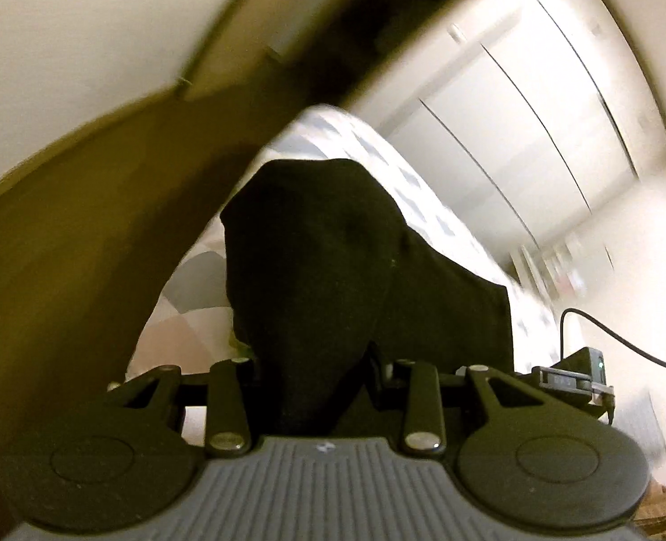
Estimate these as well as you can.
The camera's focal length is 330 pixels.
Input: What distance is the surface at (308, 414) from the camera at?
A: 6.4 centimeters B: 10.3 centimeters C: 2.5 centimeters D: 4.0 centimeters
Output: B
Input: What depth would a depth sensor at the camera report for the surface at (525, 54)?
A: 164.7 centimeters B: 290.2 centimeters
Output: A
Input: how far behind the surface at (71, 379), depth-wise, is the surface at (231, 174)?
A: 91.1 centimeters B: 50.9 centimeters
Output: A
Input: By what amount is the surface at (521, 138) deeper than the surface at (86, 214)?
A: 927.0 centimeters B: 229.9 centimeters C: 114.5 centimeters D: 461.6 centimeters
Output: C
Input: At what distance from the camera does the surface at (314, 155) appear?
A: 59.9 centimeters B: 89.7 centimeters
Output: B
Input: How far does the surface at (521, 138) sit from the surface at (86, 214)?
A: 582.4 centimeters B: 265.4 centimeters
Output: B
